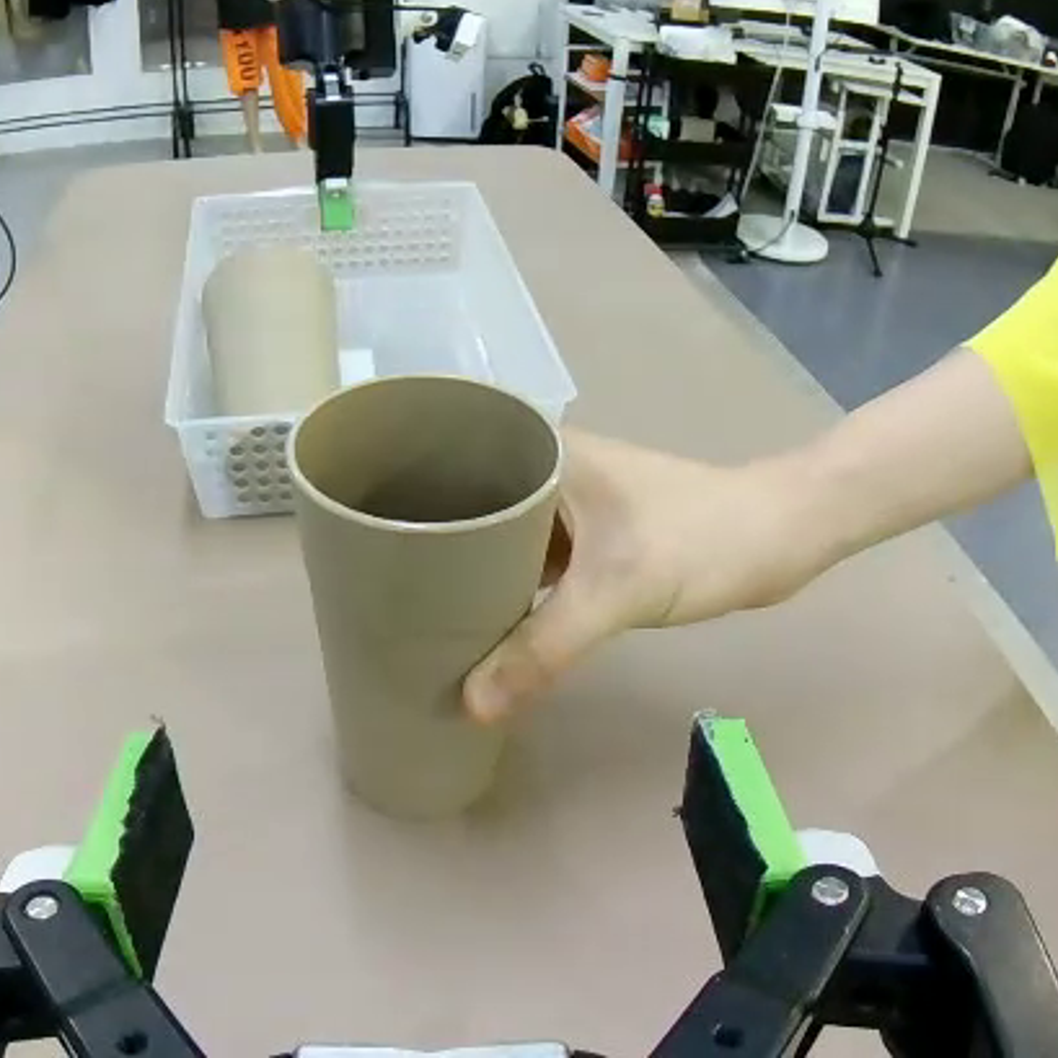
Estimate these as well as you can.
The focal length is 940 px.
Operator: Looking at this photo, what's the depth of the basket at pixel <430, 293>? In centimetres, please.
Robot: Approx. 73.3 cm.
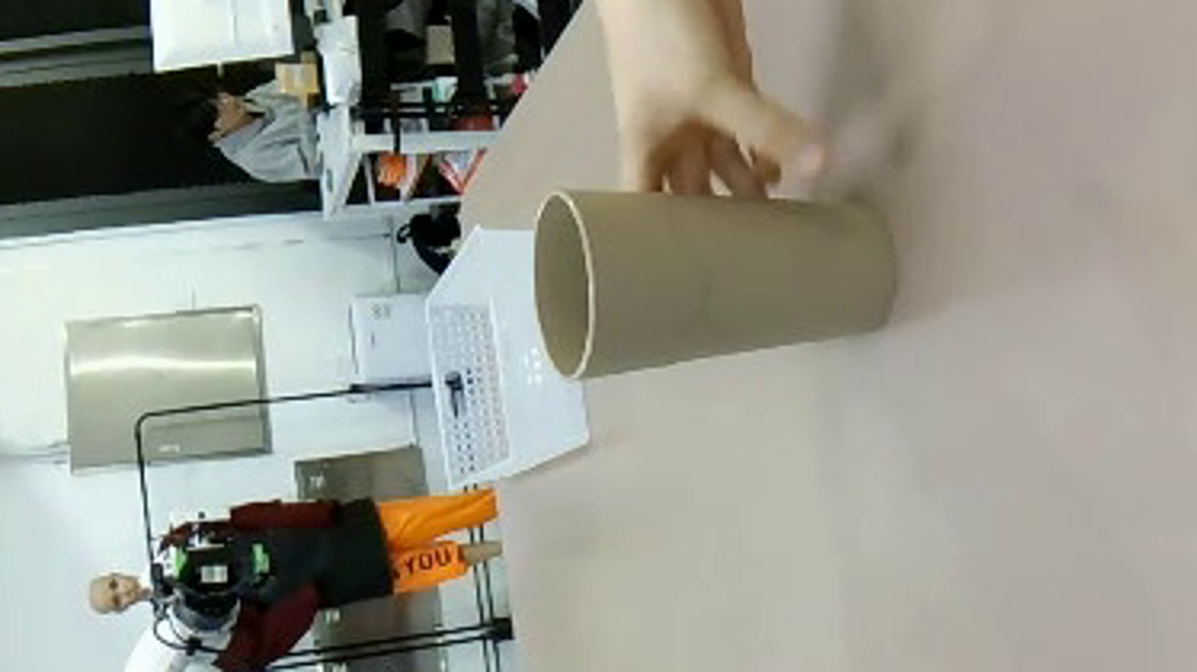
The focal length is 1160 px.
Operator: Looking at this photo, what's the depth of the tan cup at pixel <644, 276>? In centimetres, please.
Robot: Approx. 48.0 cm.
